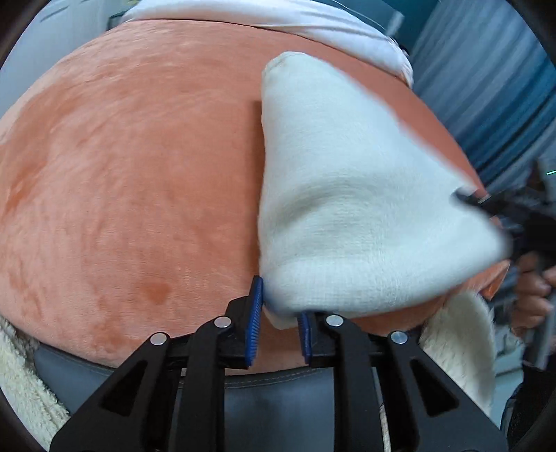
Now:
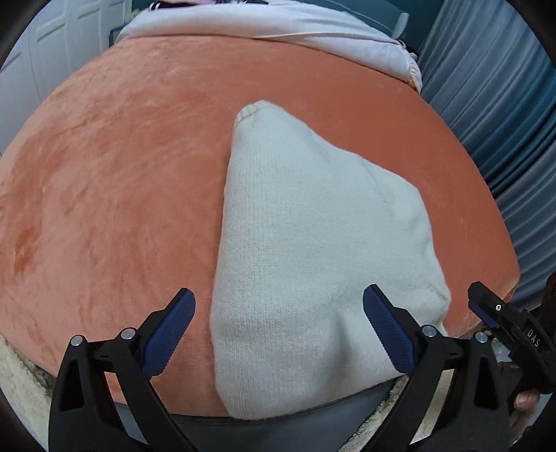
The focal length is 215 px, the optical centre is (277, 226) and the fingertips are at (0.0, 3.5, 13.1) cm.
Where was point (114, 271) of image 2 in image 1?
[136, 190]
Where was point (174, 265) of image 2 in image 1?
[207, 184]
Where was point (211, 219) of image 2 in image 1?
[243, 149]
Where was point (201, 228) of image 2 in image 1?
[233, 155]
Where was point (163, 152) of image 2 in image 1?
[187, 98]
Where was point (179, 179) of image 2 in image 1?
[206, 117]
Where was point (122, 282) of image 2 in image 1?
[146, 200]
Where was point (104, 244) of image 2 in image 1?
[125, 167]
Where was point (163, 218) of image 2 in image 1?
[192, 146]
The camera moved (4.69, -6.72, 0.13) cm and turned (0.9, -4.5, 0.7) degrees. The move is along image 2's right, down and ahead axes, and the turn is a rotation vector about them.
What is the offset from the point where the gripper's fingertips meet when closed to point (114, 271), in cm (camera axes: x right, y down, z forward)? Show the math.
In image 1: (136, 190)
Lens distortion: too large to triangulate
Depth ≈ 15.4 cm
Right of the camera ≈ -15.1 cm
Down from the camera ≈ 4.1 cm
Offset = (right, down, depth) − fingertips = (-15.1, 4.1, 15.4) − (0.0, 3.5, 13.1) = (-15.1, 0.6, 2.3) cm
Would closing now pinch that exact spot? no
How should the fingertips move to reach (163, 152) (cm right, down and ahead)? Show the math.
In image 1: (187, 98)
Lens distortion: too large to triangulate
Depth ≈ 22.6 cm
Right of the camera ≈ -14.0 cm
Down from the camera ≈ -9.1 cm
Offset = (right, down, depth) − fingertips = (-14.0, -9.1, 22.6) − (0.0, 3.5, 13.1) = (-14.0, -12.6, 9.5) cm
Would closing now pinch that exact spot? no
